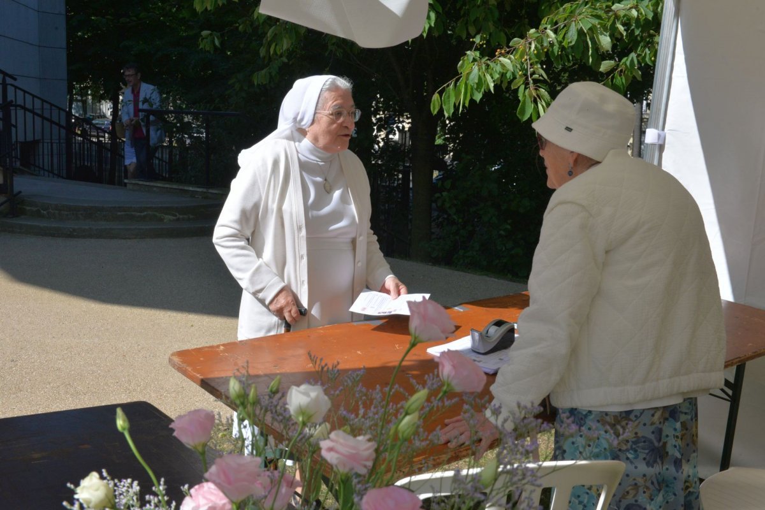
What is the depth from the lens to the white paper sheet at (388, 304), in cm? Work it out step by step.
Edges: (358, 295), (429, 299)
Real size parallel to the image plane ≈ 25.4 cm
Size in the image = √((429 - 358)² + (299 - 295)²) = 71 px
Focal length ≈ 830 px
Distance from the camera = focal length × real size / size in the image = 830 × 25.4 / 71 = 296.9 cm
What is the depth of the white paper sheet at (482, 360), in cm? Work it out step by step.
Edges: (430, 347), (499, 369)
Real size parallel to the image plane ≈ 23.3 cm
Size in the image = √((499 - 430)² + (369 - 347)²) = 72 px
Distance from the camera = focal length × real size / size in the image = 830 × 23.3 / 72 = 268.6 cm
